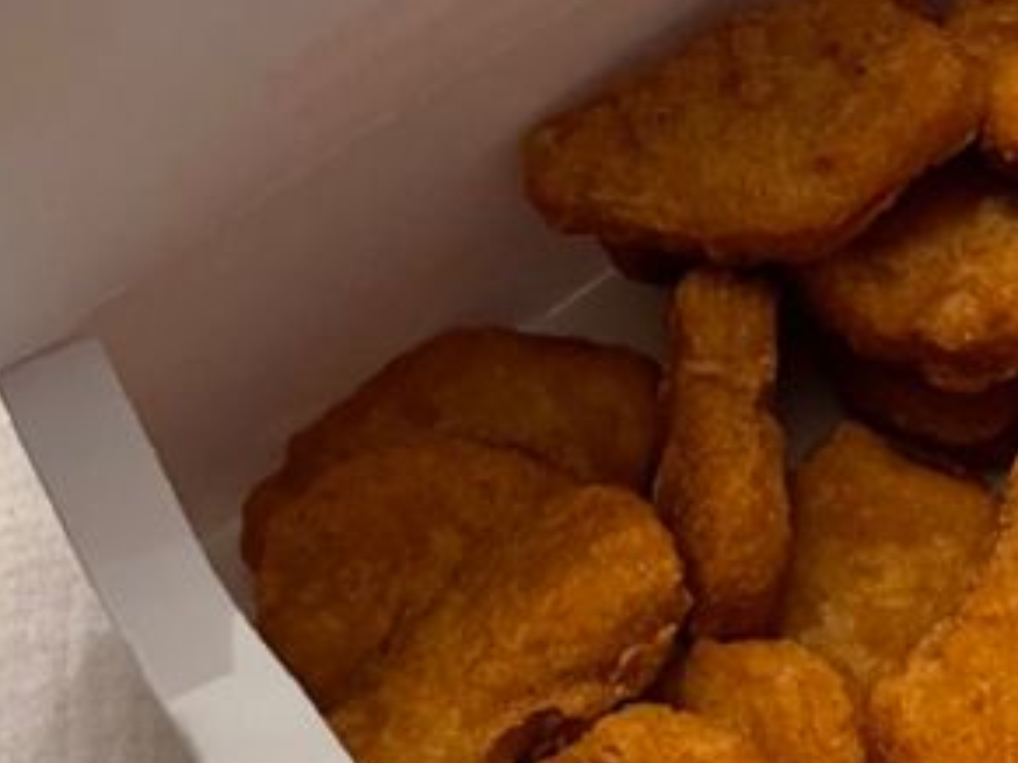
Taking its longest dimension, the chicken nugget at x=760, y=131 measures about 54mm.
